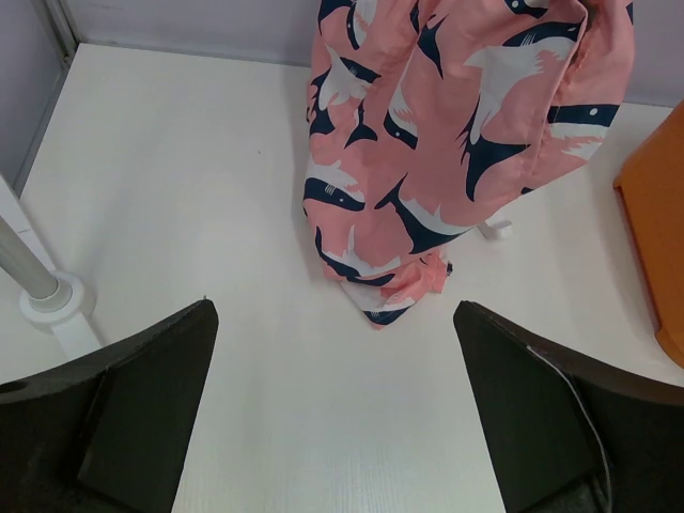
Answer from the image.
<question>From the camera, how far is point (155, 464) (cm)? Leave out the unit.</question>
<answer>10.1</answer>
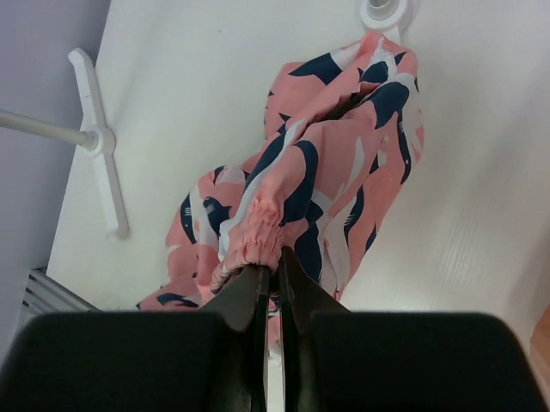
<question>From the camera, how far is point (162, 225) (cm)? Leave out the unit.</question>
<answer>55.2</answer>
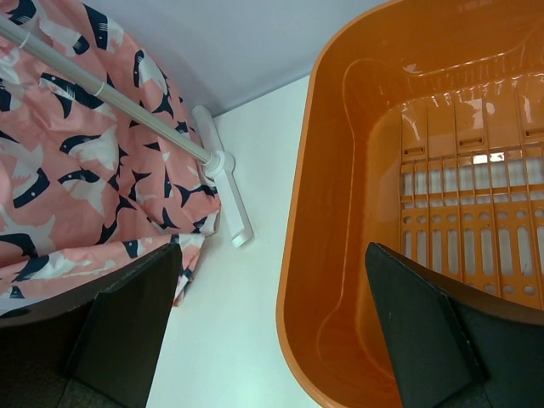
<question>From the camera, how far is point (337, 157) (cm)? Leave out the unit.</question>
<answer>37.8</answer>
